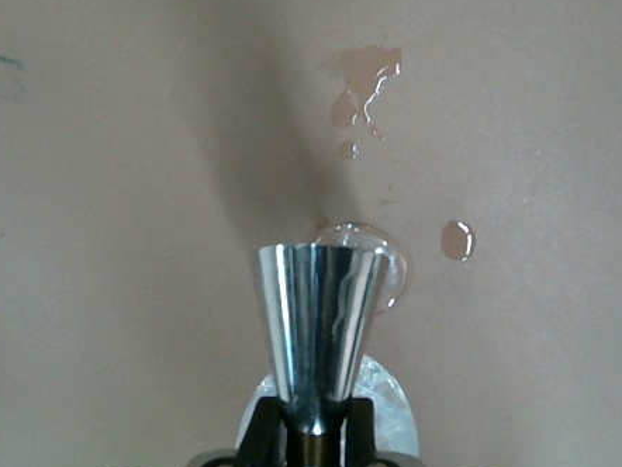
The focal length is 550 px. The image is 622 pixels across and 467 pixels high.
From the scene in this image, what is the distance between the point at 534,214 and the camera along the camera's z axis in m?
0.317

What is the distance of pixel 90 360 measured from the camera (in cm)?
42.5

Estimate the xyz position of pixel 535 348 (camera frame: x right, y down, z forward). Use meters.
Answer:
(0.153, 0.078, 0.361)

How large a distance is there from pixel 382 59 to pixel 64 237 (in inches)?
9.41

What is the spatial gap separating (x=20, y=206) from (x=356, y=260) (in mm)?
309

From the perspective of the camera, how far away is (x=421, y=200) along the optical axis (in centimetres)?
32.4

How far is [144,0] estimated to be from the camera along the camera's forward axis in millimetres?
297

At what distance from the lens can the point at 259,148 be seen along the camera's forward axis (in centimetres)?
32.5

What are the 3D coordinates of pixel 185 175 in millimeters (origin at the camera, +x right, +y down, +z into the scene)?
(-77, -36, 341)

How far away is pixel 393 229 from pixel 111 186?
0.179 m

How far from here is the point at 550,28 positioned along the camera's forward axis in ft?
0.887

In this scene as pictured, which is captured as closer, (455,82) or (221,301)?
(455,82)

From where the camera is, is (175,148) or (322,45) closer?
(322,45)

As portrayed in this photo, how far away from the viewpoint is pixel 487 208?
1.050 ft

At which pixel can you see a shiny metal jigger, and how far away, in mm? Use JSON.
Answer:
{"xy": [318, 325], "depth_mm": 135}

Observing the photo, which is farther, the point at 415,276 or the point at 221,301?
the point at 221,301

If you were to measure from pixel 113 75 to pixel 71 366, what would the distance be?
235 mm

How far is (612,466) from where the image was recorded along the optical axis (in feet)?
1.312
